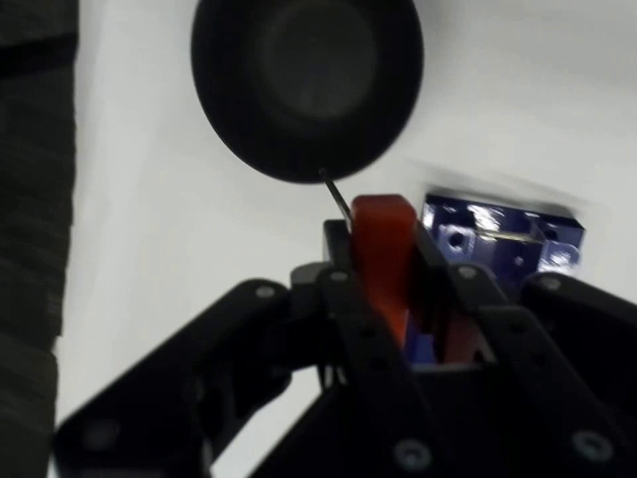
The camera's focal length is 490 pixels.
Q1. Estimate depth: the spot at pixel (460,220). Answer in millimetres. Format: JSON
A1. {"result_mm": 426}

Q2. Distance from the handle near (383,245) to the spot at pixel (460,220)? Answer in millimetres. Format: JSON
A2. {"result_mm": 295}

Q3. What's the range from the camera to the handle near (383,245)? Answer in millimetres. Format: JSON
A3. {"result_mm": 150}

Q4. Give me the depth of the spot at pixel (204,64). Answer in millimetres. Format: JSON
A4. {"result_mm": 400}

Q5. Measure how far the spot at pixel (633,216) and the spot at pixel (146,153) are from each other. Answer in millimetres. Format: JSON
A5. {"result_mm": 463}

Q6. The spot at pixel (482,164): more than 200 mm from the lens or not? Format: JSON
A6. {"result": true}

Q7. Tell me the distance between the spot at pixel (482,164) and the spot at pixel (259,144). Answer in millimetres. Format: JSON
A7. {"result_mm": 196}

